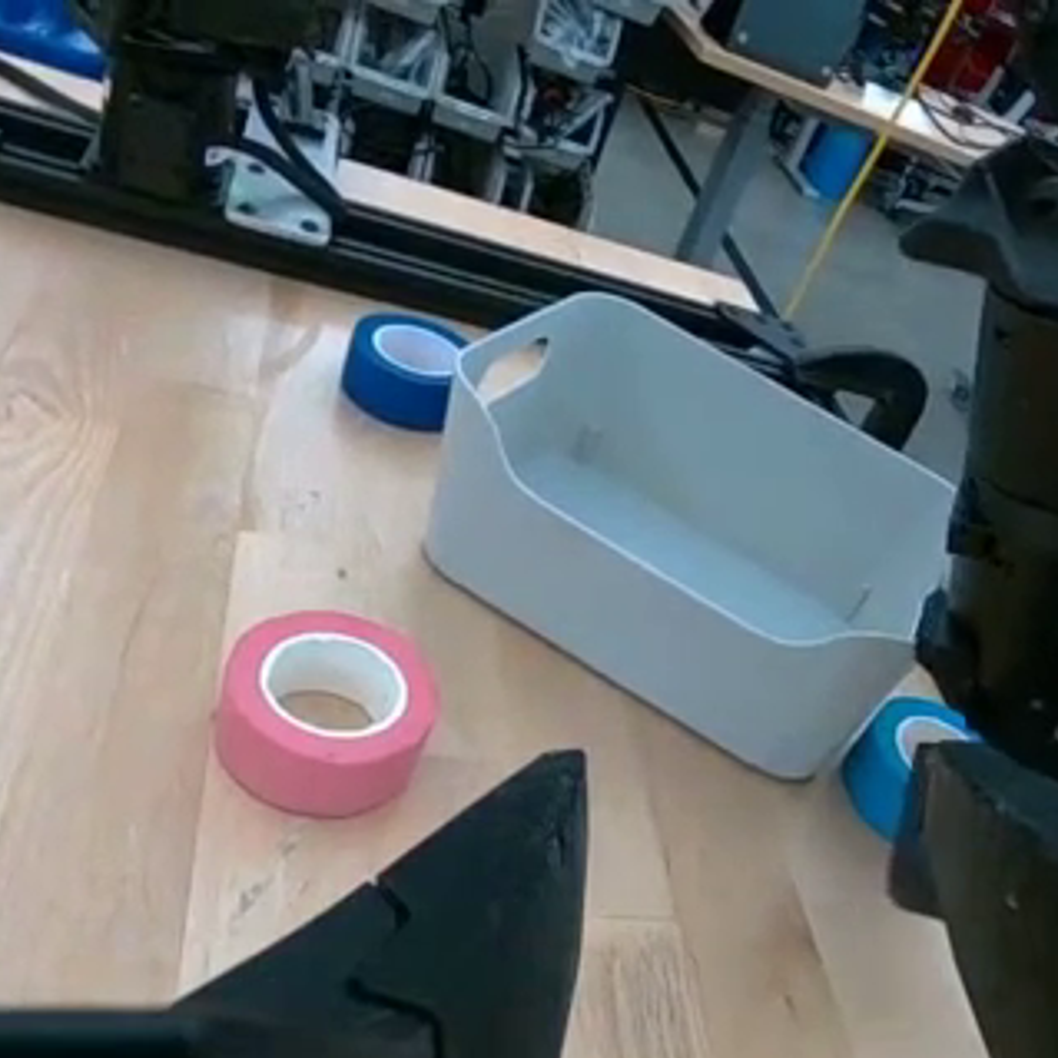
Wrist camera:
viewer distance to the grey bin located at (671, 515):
50.4 cm
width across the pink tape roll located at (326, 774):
6.1 cm
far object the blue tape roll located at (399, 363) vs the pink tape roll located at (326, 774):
the blue tape roll
